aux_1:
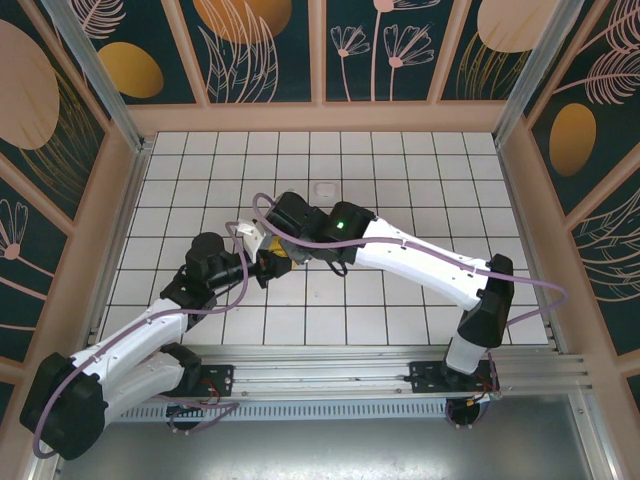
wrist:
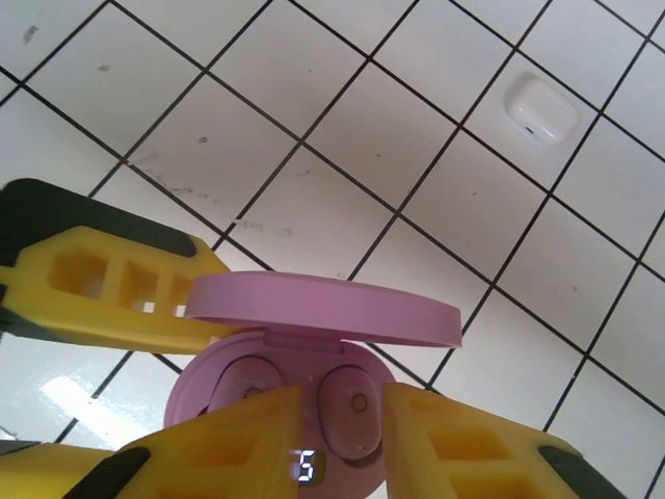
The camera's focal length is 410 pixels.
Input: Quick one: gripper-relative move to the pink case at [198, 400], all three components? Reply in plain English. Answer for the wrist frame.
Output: The move is 3 cm to the left, 0 cm up and 0 cm back.
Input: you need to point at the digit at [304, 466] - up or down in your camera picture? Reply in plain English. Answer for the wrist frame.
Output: Shift down, then it points at the digit at [304, 466].
